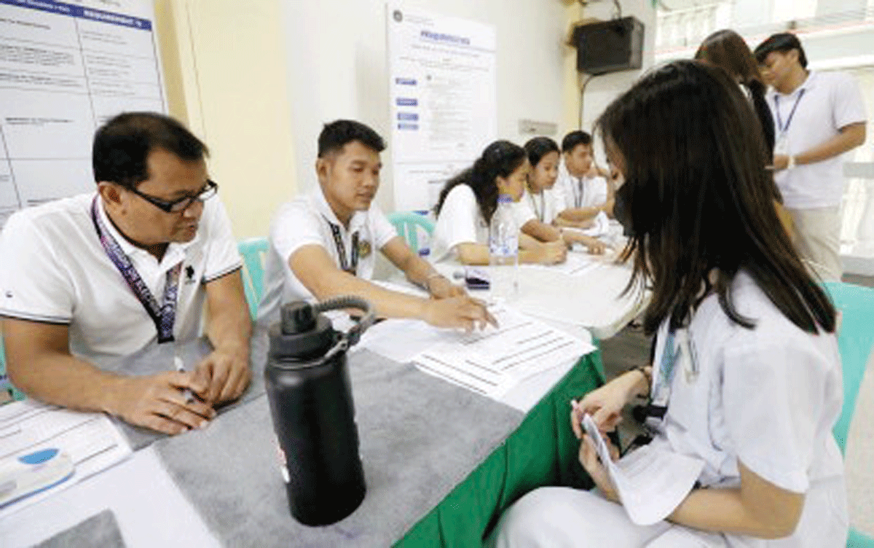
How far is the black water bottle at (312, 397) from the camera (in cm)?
48.9
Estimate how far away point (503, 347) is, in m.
0.996
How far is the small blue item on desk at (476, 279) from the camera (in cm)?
158.8
